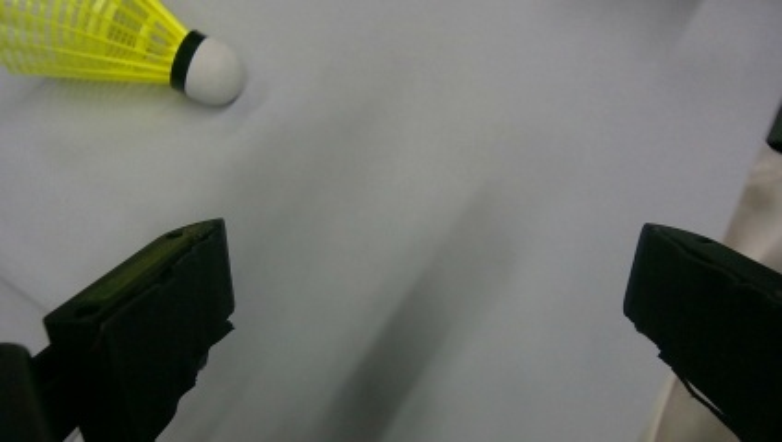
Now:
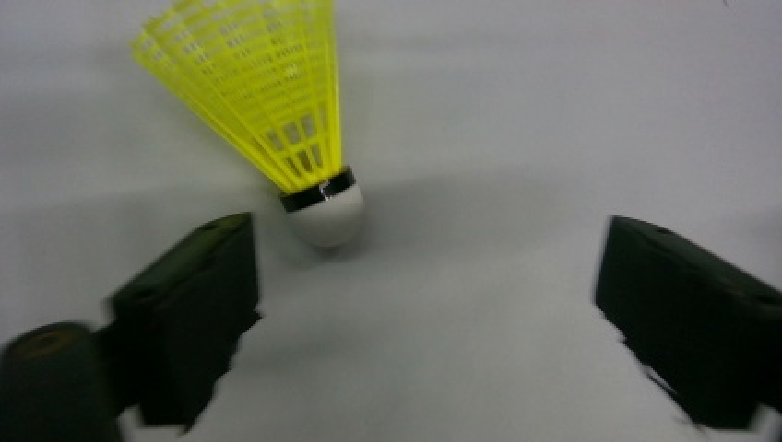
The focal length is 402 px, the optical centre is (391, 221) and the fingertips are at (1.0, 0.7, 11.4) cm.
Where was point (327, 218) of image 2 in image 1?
[212, 74]
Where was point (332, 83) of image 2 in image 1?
out of view
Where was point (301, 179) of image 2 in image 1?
[169, 55]
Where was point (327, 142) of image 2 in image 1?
[161, 15]
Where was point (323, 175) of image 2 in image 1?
[180, 41]
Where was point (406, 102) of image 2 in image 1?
out of view
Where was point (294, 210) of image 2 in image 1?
[184, 82]
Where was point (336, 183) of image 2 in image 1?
[192, 38]
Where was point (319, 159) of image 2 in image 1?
[167, 30]
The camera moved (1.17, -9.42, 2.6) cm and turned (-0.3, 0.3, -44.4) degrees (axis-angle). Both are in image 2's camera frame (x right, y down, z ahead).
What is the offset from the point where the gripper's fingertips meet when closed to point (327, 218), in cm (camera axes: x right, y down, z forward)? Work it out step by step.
In image 1: (212, 74)
Lens distortion: small
With the camera's turn undone = (212, 74) rotated by (0.3, -0.3, 44.4) degrees = (365, -13)
Parallax in y = -13 − 218 = -231 px
Pixels from centre = -13 − 221 = -234 px
Depth = (focal length × move down − pixels from centre × move ahead) / parallax = (402 × (-9.42) − (-234) × 2.6) / (-231) = (-3786.84 − (-608.4)) / (-231) = -3178.44 / (-231) = 13.8 cm
Right of the camera = (x − centre x) × depth / focal length = (327 − 391) × 13.8 / 402 = -2.2 cm
Down from the camera = (y − centre y) × depth / focal length = (218 − 221) × 13.8 / 402 = -0.1 cm
From the fingertips = (right, down, depth) − fingertips = (-2.2, -0.1, 13.8) − (1.0, 0.7, 11.4) = (-3.2, -0.8, 2.4) cm
Would closing now pinch that exact spot? no
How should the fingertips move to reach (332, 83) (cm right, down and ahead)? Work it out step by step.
In image 1: out of view, so can't triangulate
Depth ≈ 12.4 cm
Right of the camera = (x − centre x) × depth / focal length = (332 − 391) × 12.4 / 402 = -1.8 cm
Down from the camera = (y − centre y) × depth / focal length = (83 − 221) × 12.4 / 402 = -4.3 cm
From the fingertips = (right, down, depth) − fingertips = (-1.8, -4.3, 12.4) − (1.0, 0.7, 11.4) = (-2.8, -5.0, 1.0) cm
Would closing now pinch that exact spot? no
